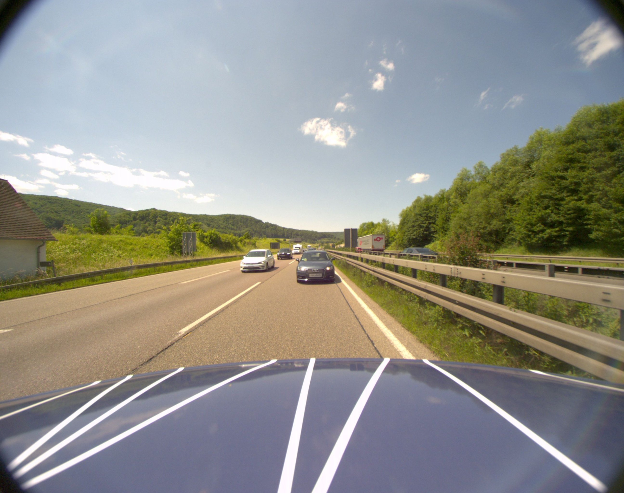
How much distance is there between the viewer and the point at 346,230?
23.3 meters

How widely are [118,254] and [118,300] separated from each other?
22.5m

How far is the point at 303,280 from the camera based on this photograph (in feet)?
30.0

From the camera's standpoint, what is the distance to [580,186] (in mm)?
19599

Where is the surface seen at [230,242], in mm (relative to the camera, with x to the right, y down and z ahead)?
(-17207, -1401, 45789)

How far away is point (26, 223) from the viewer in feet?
47.1

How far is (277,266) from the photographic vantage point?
2034 cm

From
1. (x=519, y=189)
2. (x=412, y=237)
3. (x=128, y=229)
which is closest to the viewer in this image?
(x=519, y=189)

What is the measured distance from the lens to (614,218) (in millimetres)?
16381

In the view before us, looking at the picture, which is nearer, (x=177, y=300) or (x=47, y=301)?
(x=177, y=300)

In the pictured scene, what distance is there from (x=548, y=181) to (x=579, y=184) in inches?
88.5

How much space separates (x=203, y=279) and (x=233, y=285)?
3.31m

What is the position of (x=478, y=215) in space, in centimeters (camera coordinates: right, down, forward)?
(2250, -462, 2989)

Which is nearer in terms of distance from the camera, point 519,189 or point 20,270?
point 20,270

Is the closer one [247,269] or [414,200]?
[247,269]

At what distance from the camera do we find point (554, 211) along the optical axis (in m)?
21.4

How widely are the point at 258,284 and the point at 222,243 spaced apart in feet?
113

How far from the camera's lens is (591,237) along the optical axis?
58.4ft

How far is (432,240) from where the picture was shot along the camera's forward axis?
47.0 m

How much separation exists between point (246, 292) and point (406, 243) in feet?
169

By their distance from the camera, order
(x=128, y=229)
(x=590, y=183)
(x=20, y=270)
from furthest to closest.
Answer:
(x=128, y=229) > (x=590, y=183) > (x=20, y=270)

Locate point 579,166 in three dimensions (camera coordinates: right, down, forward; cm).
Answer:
(2400, -740, 1975)

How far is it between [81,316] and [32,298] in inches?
220
